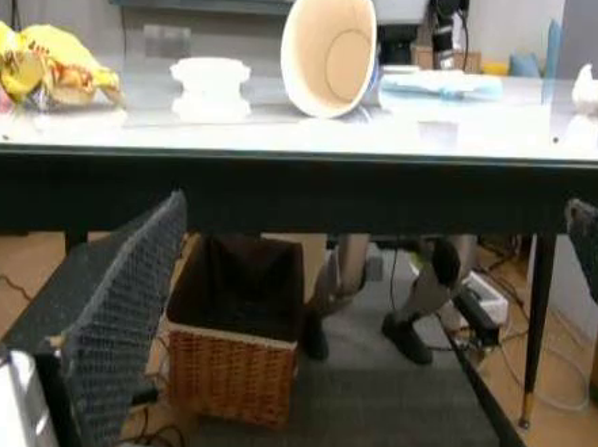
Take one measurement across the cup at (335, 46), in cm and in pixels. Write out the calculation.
Real span: about 8.4 cm
Edges: (281, 46), (376, 46)
Span in pixels = 376 - 281 = 95 px
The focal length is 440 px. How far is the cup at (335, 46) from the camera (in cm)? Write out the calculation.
Depth = focal length * real span / span in pixels = 440 * 8.4 / 95 = 38.9 cm
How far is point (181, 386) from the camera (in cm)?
104.5
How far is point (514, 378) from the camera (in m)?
1.49
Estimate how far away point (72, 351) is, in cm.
6.7
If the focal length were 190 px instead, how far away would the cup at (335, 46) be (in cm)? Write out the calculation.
Depth = focal length * real span / span in pixels = 190 * 8.4 / 95 = 16.8 cm
